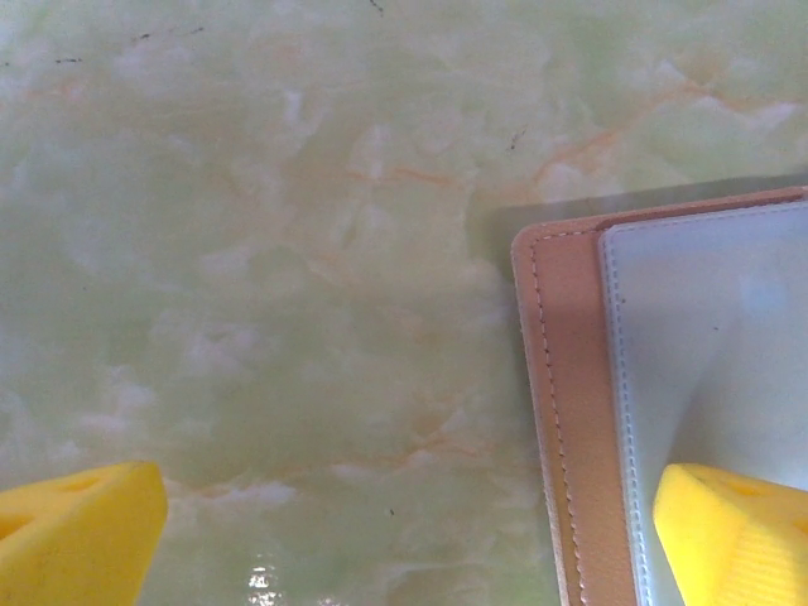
depth reading for the card holder at (705, 291) (cm) = 10
the card holder at (705, 291) side-to-side offset (cm; positive means right) = 6
